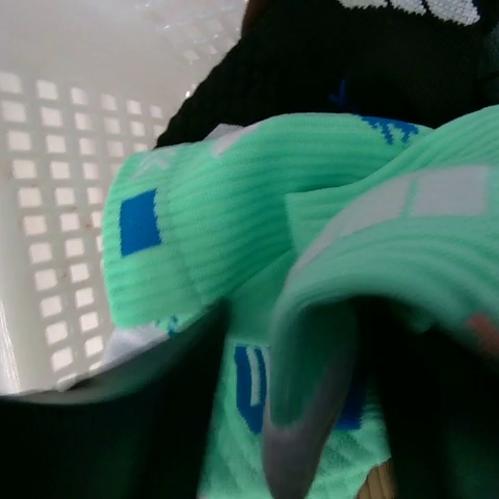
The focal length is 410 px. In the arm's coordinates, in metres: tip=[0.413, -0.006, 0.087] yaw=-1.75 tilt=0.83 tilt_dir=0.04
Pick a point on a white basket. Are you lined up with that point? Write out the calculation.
White basket: pixel (82, 80)
Where the gripper would land, going straight down: (297, 308)
Error right in the image ≈ -0.097 m
Error up in the image ≈ 0.090 m
Image right, in the arm's axes = (cos(yaw), sin(yaw)) = (cos(-1.75), sin(-1.75)) = (-0.178, -0.984)
Image up, in the arm's axes = (-sin(yaw), cos(yaw)) = (0.984, -0.178)
Move = error right × image right + error up × image up = -0.097 × (-0.178, -0.984) + 0.090 × (0.984, -0.178) = (0.106, 0.079) m
Target = tip + move = (0.413, -0.006) + (0.106, 0.079) = (0.519, 0.073) m
Distance to move = √(0.106² + 0.079²) = 0.132 m
Lined up (within 0.02 m)? 0.132 ≥ 0.02, so no
